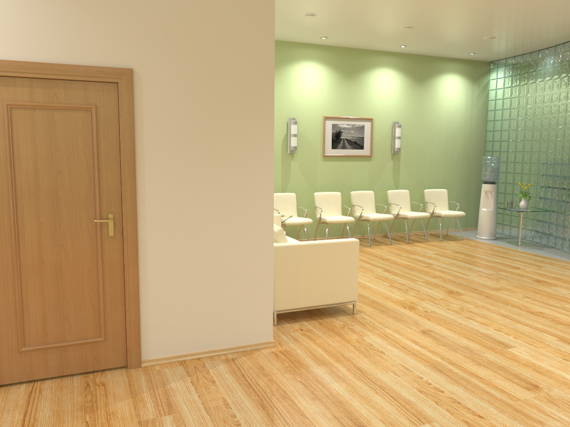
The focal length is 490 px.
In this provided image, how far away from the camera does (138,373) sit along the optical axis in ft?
11.5

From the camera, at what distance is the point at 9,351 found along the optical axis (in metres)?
3.27

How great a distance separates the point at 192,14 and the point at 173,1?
0.14 metres

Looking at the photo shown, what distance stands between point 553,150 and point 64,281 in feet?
25.9

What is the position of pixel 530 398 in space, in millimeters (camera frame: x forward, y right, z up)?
(3193, 1590, -1201)

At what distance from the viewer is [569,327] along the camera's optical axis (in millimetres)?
4514

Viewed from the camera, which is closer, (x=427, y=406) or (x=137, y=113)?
(x=427, y=406)

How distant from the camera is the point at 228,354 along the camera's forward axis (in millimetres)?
3845

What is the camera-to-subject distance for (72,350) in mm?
3423

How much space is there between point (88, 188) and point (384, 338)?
2.65m

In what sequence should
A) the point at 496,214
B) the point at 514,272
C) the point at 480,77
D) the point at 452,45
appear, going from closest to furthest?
the point at 514,272 → the point at 452,45 → the point at 496,214 → the point at 480,77

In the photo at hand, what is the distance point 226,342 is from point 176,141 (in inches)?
62.7

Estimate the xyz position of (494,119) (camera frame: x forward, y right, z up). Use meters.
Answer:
(9.65, 4.10, 1.83)

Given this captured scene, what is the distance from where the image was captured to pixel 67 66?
10.4ft

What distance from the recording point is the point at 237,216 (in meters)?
3.76

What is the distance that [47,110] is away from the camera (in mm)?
3184

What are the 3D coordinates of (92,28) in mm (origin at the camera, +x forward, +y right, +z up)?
(3220, -1258, 1207)

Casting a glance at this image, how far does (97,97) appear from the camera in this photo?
329 centimetres

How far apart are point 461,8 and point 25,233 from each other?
552 cm

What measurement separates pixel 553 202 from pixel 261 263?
6.45 metres

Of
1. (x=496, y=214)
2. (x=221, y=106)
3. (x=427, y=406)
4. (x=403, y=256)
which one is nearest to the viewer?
(x=427, y=406)

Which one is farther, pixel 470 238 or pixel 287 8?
pixel 470 238

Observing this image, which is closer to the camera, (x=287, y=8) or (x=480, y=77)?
(x=287, y=8)
